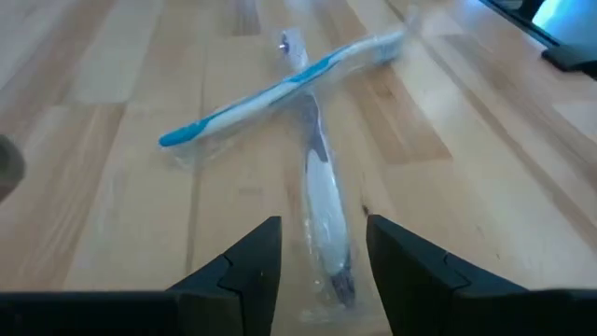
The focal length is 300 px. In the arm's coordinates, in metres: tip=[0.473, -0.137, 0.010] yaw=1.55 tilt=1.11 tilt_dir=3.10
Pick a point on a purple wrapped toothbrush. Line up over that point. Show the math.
Purple wrapped toothbrush: at (322, 210)
Where the gripper would land: (324, 249)
Offset right in the picture: about 0.001 m
Offset up in the picture: about 0.018 m
Picture right, in the arm's axes = (cos(yaw), sin(yaw)) = (cos(1.55), sin(1.55)) = (0.021, 1.000)
Picture up, in the arm's axes = (-sin(yaw), cos(yaw)) = (-1.000, 0.021)
Move = offset right * picture right + offset up * picture up = 0.001 * (0.021, 1.000) + 0.018 * (-1.000, 0.021) = (-0.018, 0.001) m
Goal = tip + move = (0.473, -0.137) + (-0.018, 0.001) = (0.455, -0.136) m
Distance to move = sqrt((-0.018)^2 + 0.001^2) = 0.018 m
Already lined up (within 0.02 m)? 0.018 < 0.02, so yes
